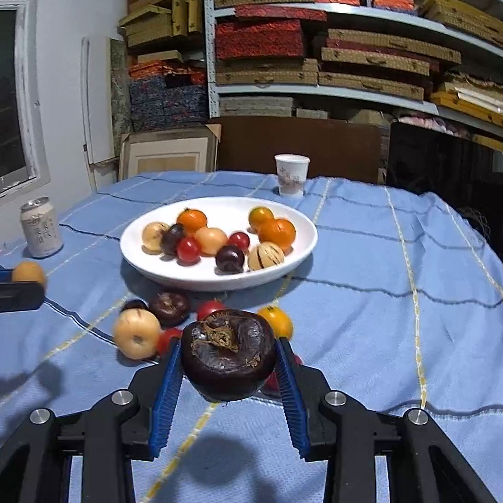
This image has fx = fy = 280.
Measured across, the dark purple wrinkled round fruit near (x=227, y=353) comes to 3.8 cm.
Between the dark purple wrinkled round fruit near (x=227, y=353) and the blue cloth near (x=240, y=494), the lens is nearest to the dark purple wrinkled round fruit.
